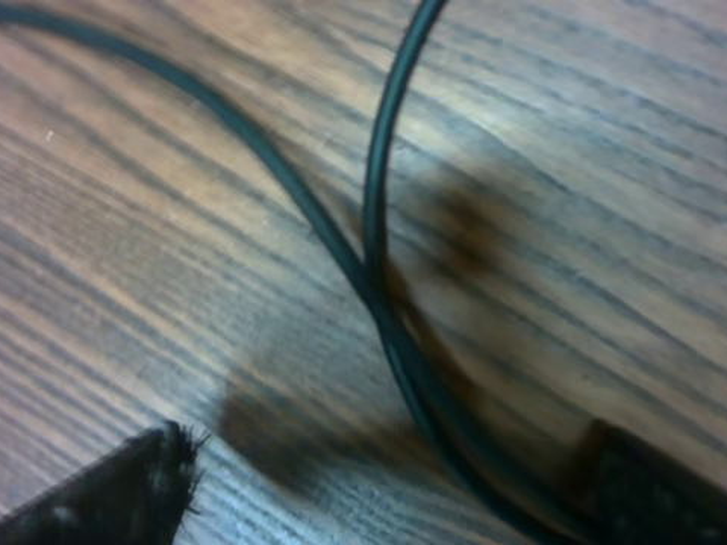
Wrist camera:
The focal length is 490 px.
The scene depth at point 468,280 is 9.8cm.
The scene depth at point 174,330 is 11.2cm.
The scene depth at point 134,308 is 11.4cm.
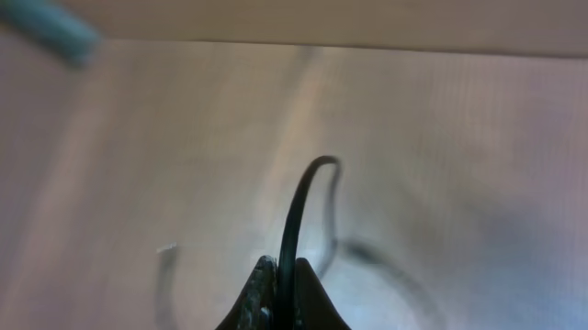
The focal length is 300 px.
The scene depth at point 399,127 is 34.6cm.
The scene depth at point 156,199 is 41.1cm.
The scene depth at point 126,21 is 45.9cm.
